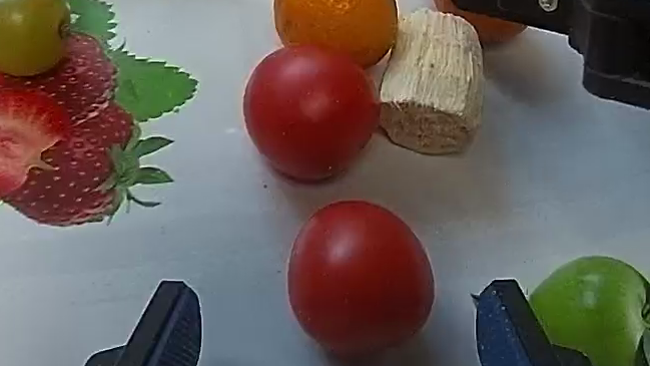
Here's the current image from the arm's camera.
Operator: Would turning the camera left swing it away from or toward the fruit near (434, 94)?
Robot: away from
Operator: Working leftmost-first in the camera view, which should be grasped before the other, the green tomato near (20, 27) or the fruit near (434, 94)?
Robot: the green tomato
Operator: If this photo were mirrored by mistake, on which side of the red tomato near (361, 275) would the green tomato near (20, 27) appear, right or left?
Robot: right
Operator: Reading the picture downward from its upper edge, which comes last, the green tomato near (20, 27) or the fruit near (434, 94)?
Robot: the fruit
